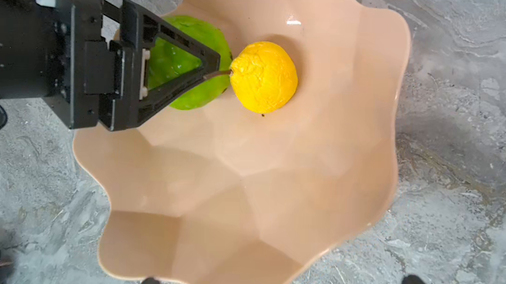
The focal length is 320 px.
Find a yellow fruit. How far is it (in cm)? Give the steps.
Position in the image: (263, 71)
Opposite edges: (248, 45), (279, 107)
Size in the image = sqrt((279 - 248)^2 + (107 - 45)^2) = 69 px
Physical size: about 5.2 cm
Depth = focal length * physical size / size in the image = 320 * 5.2 / 69 = 24.1 cm
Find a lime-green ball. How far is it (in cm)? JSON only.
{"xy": [172, 61], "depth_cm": 22.3}
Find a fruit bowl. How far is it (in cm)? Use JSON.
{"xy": [238, 193], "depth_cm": 25.3}
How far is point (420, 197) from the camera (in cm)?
22.6
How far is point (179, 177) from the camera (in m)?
0.264
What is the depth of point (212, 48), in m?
0.238
